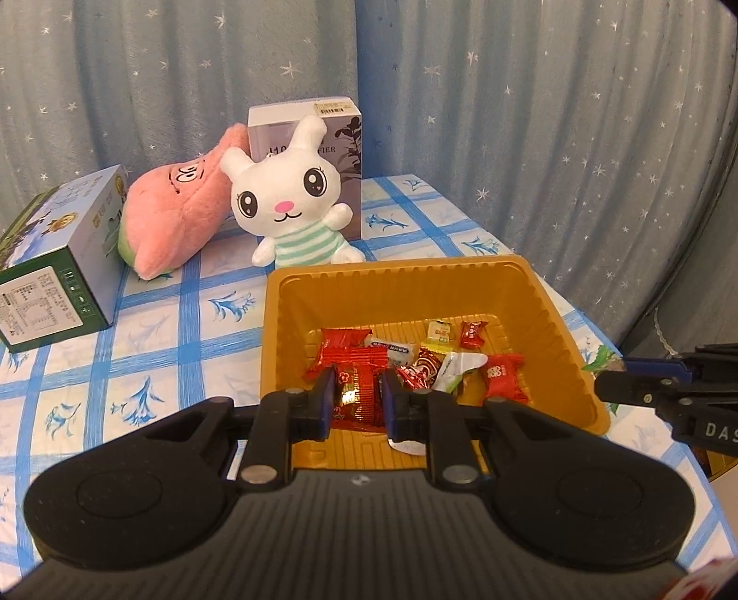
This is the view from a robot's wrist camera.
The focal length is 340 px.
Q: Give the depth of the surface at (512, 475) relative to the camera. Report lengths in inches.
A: 2 inches
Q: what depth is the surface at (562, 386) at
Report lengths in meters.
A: 0.27 meters
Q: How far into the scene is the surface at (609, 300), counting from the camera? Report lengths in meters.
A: 1.02 meters
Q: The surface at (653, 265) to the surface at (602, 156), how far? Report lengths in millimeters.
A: 487 millimeters
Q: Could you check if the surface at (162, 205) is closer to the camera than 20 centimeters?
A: nope
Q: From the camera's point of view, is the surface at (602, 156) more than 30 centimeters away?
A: yep
